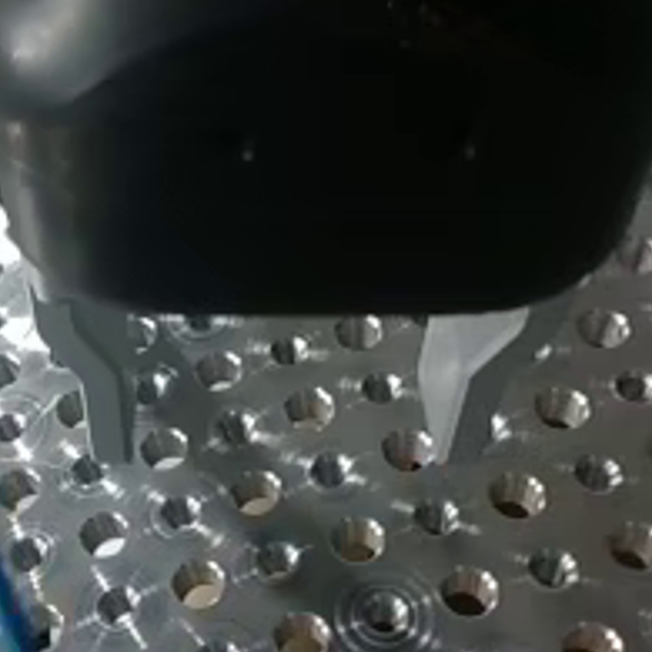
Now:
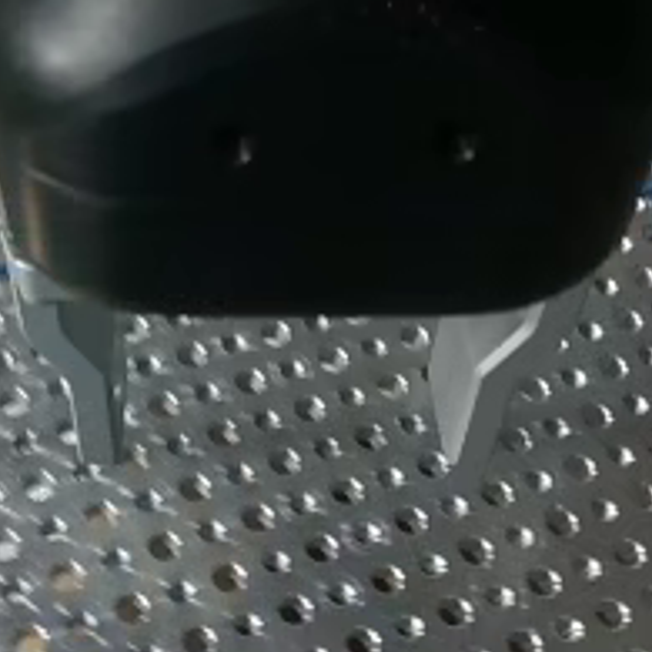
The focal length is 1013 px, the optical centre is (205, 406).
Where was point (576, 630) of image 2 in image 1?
out of view
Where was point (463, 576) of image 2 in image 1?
out of view
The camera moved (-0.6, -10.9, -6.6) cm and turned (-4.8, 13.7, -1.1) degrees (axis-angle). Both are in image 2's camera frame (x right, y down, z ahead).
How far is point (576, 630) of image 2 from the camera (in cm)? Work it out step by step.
In image 1: out of view, so can't triangulate
Estimated depth: about 28.4 cm
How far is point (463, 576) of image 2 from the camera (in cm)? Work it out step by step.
In image 1: out of view, so can't triangulate
Estimated depth: about 28.7 cm
